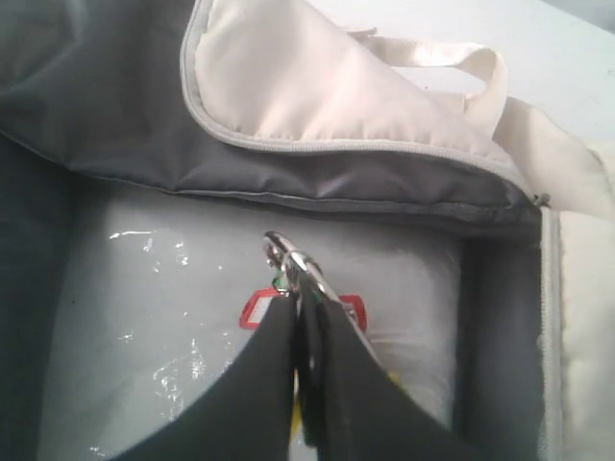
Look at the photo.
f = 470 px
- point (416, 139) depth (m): 0.23
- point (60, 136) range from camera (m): 0.26
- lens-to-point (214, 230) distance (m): 0.29
